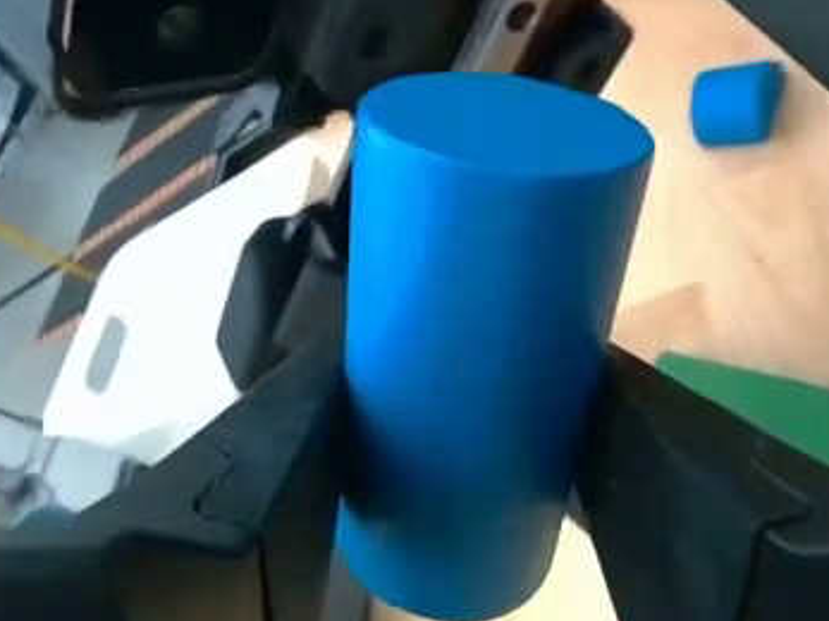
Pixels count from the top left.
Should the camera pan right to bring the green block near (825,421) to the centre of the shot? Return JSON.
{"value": "yes"}

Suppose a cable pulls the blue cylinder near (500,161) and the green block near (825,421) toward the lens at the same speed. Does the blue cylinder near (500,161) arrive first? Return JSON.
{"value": "yes"}

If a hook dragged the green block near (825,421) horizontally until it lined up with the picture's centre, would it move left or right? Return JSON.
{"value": "left"}

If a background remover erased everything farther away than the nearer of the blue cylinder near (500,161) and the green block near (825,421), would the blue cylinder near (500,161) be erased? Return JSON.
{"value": "no"}

